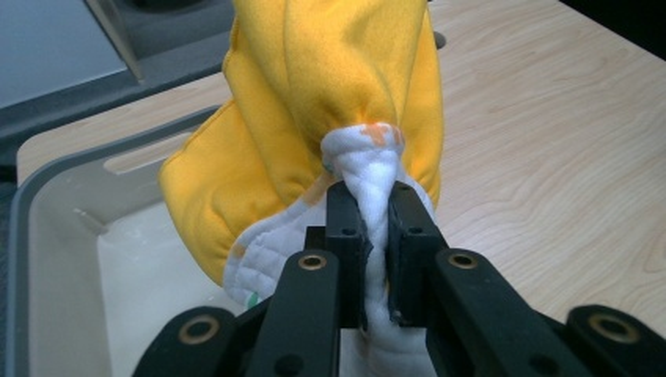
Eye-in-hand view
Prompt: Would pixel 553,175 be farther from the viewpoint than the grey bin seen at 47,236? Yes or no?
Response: yes

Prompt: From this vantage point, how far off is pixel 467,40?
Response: 49.4 centimeters

